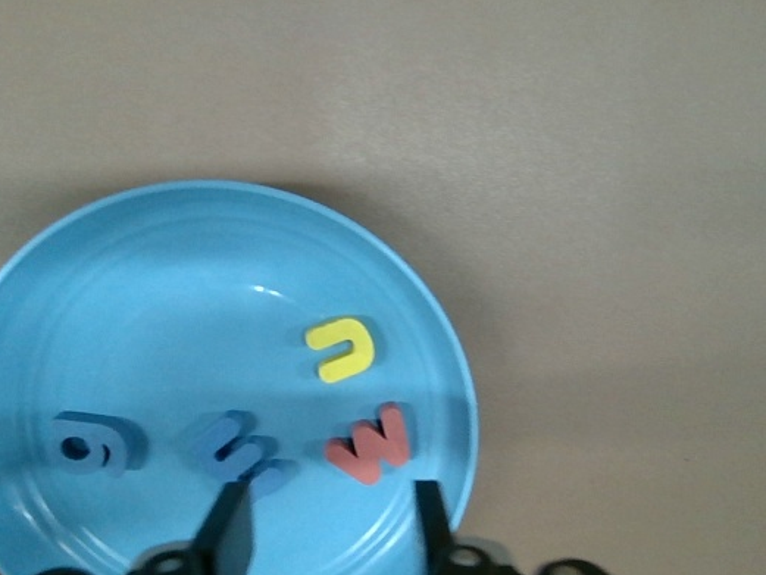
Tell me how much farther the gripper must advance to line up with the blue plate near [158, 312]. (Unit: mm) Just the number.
66
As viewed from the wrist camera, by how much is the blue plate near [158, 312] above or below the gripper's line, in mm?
47 up
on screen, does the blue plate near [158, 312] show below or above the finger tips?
above
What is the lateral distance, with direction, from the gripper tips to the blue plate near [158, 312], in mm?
71 to the left
